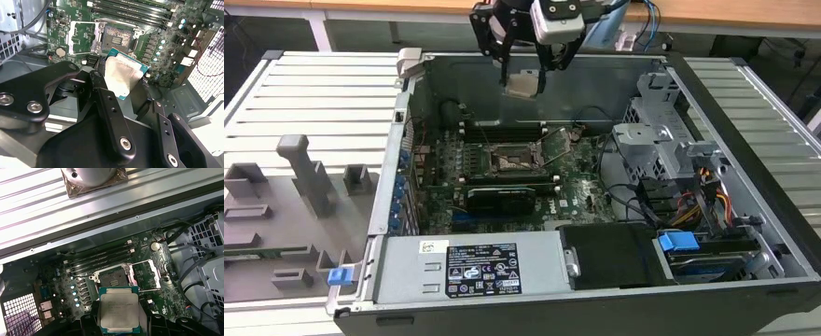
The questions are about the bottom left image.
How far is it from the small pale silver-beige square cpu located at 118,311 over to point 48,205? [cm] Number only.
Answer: 32.7
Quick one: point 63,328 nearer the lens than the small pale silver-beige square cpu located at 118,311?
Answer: Yes.
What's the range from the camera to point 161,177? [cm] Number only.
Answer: 35.0
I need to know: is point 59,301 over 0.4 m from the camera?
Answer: No.
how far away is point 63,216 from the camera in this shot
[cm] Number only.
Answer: 35.5
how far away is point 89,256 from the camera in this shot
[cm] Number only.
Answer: 31.9
